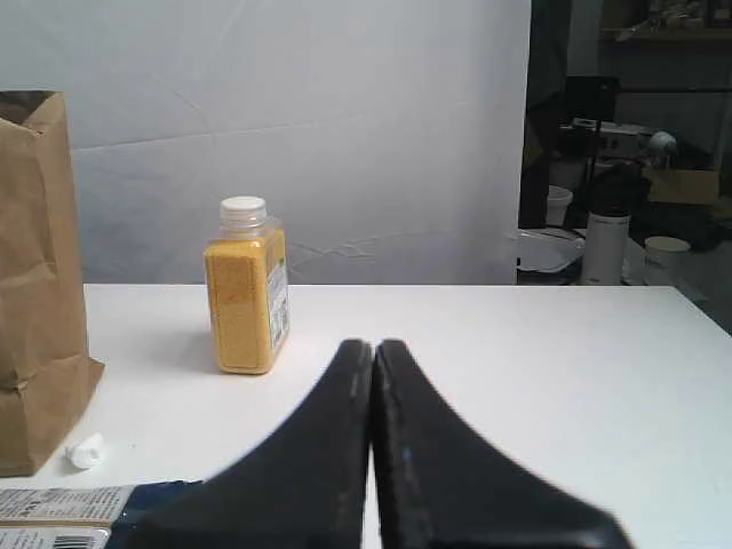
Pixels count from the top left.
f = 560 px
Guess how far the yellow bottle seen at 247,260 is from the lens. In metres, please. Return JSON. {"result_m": 0.487}
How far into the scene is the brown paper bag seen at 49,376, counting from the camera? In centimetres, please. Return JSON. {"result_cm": 42.6}
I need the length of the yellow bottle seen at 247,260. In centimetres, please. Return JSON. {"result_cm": 16.5}
